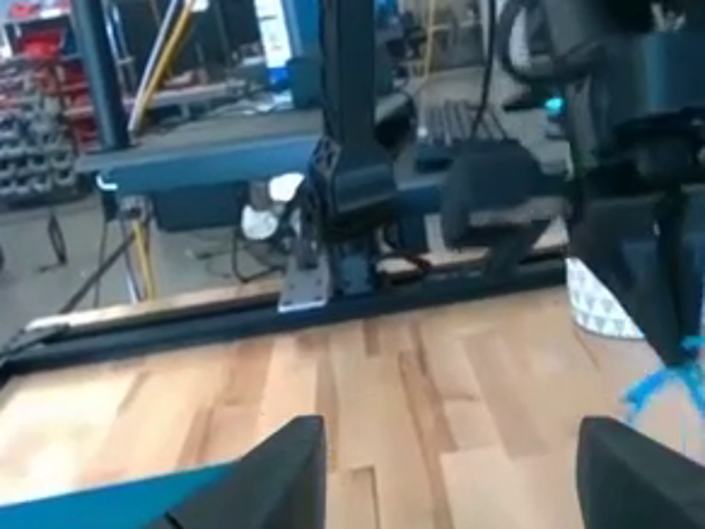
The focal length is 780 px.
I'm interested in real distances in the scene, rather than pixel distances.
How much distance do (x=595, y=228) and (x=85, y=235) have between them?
4.234 metres

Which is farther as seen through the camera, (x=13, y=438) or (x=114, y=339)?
(x=114, y=339)

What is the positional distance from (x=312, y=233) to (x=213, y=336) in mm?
146

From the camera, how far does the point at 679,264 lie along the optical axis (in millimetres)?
320

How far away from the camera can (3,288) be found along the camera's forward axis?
12.608 ft

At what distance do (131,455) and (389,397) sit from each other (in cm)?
20.8

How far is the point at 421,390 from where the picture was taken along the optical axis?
2.035 ft

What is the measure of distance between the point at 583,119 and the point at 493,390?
1.017 feet

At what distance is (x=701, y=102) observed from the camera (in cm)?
31.3

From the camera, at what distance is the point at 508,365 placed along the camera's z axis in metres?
0.633

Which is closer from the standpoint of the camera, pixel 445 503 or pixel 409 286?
pixel 445 503

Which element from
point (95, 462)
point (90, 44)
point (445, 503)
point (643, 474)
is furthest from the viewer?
point (90, 44)

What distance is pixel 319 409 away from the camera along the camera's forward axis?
2.052ft

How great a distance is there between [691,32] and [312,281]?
1.851 ft

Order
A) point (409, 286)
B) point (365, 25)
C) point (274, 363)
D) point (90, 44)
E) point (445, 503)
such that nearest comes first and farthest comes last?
point (445, 503)
point (365, 25)
point (274, 363)
point (409, 286)
point (90, 44)

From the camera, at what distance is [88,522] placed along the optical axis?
0.438 metres

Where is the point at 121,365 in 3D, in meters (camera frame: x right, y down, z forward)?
(-0.229, 0.102, 0.783)

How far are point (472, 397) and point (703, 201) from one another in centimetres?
31.2

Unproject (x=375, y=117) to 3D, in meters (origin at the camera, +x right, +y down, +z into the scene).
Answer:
(0.022, -0.135, 0.731)

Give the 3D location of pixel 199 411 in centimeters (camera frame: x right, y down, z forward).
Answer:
(-12.9, 12.5, 66.0)

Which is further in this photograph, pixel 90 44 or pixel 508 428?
pixel 90 44

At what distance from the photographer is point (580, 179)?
1.116 feet

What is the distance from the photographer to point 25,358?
0.811 metres
